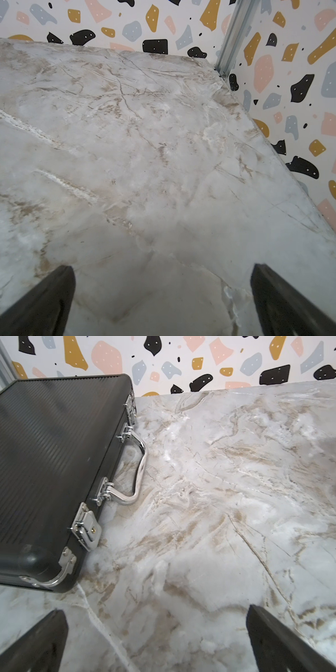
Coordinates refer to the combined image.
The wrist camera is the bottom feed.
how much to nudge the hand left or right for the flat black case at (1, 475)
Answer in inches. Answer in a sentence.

The side-to-side move that centers the gripper on the flat black case at (1, 475) is 5.8 inches left.

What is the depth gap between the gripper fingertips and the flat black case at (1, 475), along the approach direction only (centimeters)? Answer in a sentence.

Moving straight along its axis, the tool tip reaches the level of the flat black case at (1, 475) after 11.3 centimeters.

